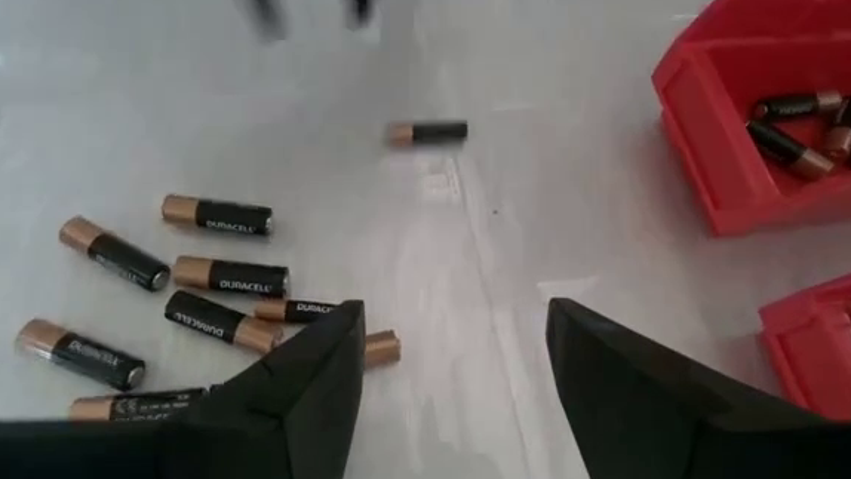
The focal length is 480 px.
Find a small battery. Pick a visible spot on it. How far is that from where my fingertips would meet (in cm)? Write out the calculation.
Where the fingertips would meet: at (458, 327), depth ≈ 10.9 cm
Small battery: at (76, 352), depth ≈ 18.9 cm
Forward = object depth − fingertip depth = 18.9 − 10.9 = 8.0 cm
Right of the fingertips ≈ -14.4 cm
Down from the fingertips ≈ 2.4 cm
Straight-line distance = √(forward² + right² + down²) = √(8.0² + (-14.4)² + 2.4²) = 16.6 cm
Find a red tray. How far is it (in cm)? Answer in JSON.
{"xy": [787, 34], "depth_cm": 23.9}
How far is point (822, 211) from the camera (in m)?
0.212
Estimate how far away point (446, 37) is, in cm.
29.2
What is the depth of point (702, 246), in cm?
24.9
